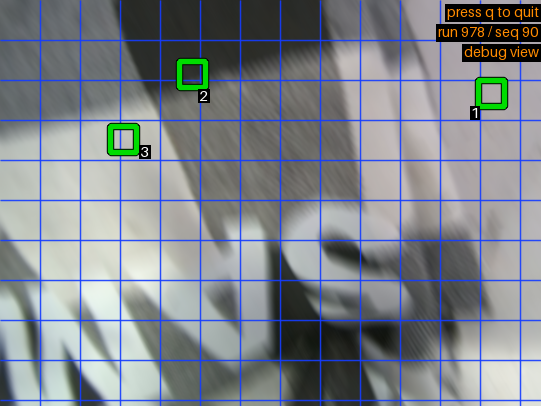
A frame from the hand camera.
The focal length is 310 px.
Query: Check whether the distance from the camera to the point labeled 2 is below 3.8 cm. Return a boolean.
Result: False
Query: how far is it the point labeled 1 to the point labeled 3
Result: About 9.1 cm.
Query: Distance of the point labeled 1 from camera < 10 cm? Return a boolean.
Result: True
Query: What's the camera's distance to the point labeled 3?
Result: Around 7.1 cm.
